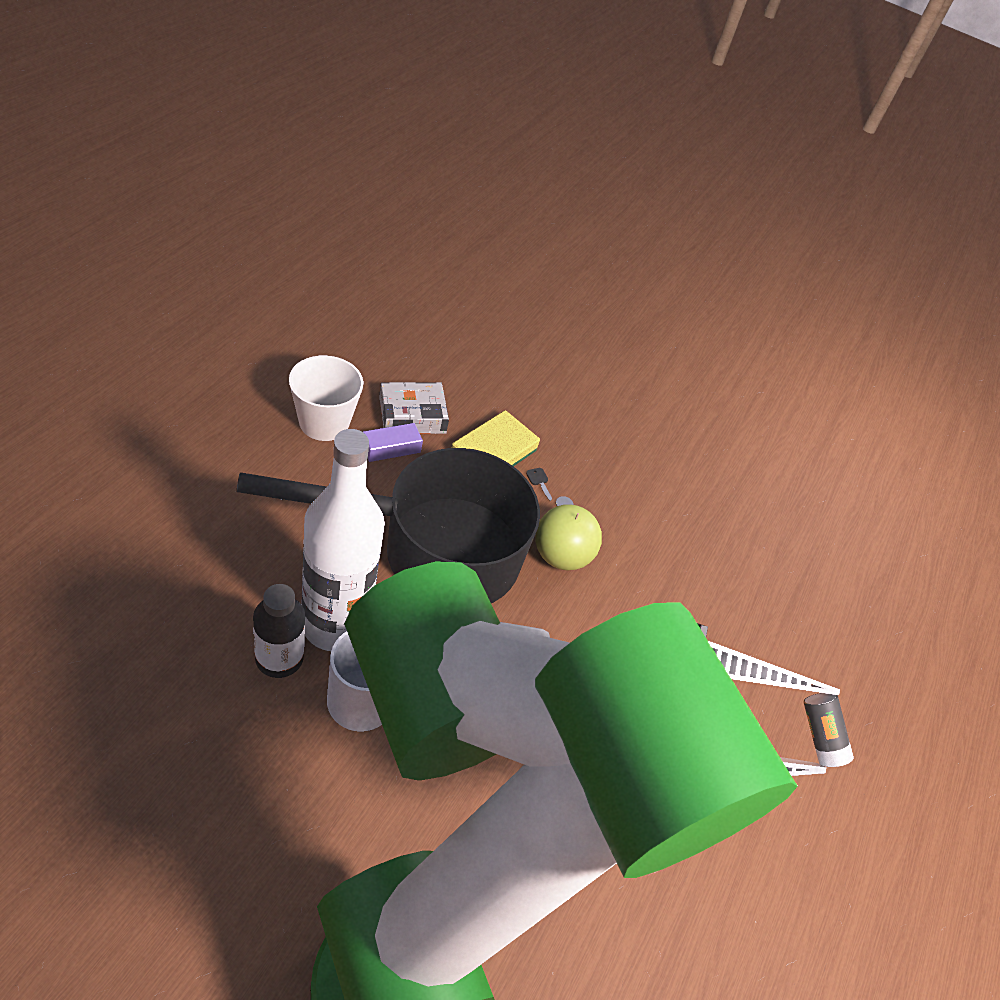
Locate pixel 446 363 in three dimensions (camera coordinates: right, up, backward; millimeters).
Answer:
(-77, 197, -1311)

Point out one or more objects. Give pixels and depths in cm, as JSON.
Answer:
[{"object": "sponge", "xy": [501, 439], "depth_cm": 120.4}, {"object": "bottle", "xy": [279, 632], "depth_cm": 89.6}]

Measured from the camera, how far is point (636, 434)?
1292 mm

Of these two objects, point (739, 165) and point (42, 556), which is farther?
point (739, 165)

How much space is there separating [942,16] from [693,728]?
2.311m

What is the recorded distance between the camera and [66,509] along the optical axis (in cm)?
104.3

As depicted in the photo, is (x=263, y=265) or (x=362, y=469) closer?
(x=362, y=469)

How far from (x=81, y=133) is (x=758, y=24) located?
5.499 ft

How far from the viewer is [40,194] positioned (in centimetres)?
137.8

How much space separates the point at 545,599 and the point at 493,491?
0.488 ft

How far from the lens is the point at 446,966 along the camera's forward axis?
0.623m

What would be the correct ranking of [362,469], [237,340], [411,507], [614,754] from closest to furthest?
1. [614,754]
2. [362,469]
3. [411,507]
4. [237,340]

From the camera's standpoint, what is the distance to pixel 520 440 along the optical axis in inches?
47.61

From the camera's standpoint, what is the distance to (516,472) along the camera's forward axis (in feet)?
3.542

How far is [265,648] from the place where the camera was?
91.8 centimetres

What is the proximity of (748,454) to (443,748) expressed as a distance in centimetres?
84.4

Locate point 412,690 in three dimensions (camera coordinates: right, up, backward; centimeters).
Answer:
(-5.6, -12.2, -58.4)

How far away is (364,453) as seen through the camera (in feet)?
2.576
